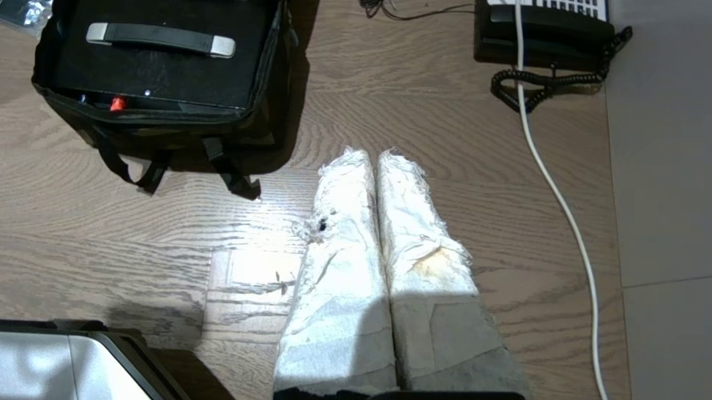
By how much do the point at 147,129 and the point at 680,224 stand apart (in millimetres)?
688

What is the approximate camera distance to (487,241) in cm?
72.7

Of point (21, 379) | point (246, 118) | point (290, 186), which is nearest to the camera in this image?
point (21, 379)

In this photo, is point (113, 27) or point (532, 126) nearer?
point (113, 27)

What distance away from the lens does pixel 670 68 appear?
63.7 cm

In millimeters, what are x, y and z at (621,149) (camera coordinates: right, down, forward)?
(406, -77, 736)

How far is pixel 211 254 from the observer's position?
2.287ft

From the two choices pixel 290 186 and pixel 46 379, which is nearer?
pixel 46 379

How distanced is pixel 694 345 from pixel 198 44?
715 millimetres

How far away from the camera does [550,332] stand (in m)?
0.699

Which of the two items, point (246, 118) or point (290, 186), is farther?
point (290, 186)

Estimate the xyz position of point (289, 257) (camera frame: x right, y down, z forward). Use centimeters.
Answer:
(-10.2, 8.8, 70.4)

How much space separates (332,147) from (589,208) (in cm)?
41.1

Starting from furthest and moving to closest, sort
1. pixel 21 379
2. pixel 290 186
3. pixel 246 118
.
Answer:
pixel 290 186, pixel 246 118, pixel 21 379

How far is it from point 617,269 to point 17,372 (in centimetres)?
77.0

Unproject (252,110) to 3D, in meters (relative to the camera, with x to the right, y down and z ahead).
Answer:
(-0.132, -0.113, 0.585)

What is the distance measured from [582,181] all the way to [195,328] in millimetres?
634

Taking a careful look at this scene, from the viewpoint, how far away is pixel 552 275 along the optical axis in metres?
0.718

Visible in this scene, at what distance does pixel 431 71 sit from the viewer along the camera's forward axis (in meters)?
0.796

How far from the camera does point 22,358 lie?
41.0 centimetres

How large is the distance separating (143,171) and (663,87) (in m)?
0.761

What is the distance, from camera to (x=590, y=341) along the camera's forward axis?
697mm

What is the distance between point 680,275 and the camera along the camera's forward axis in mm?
597
